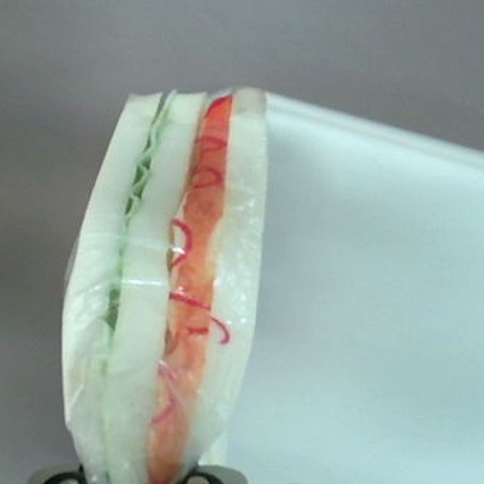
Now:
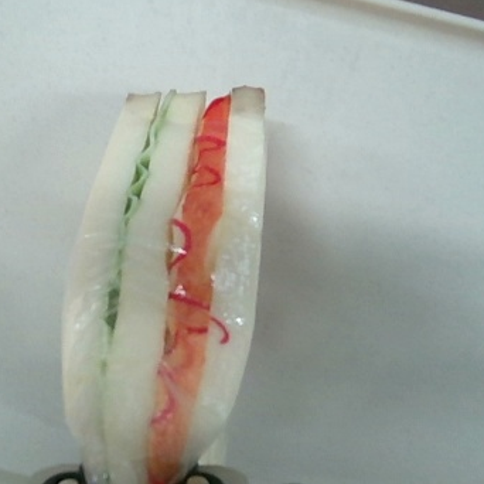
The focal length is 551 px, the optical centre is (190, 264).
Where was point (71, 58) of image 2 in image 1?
[409, 231]
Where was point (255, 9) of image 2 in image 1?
out of view
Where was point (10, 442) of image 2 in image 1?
out of view
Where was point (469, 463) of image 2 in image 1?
out of view
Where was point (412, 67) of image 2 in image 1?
out of view
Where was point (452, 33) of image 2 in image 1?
out of view
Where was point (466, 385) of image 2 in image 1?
out of view
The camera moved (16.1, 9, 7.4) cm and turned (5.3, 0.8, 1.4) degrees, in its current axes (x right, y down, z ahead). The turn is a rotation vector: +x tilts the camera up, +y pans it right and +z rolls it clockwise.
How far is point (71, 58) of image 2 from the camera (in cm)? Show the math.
Match in image 1: (409, 231)
Lens distortion: small
Corrected for the turn = (409, 231) rotated by (-5.3, -0.8, -1.4) degrees = (400, 277)
Shift in x = 400 − 71 = 329 px
Pixels from centre = 400 − 190 = 210 px
Depth = (focal length × move right − pixels from centre × move ahead) / shift = (551 × 16.1 − 210 × 7.4) / 329 = (8871.1 − 1554) / 329 = 7317.1 / 329 = 22.2 cm
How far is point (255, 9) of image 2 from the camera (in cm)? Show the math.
Match in image 1: out of view, so can't triangulate
Depth by eye ≈ 21.2 cm
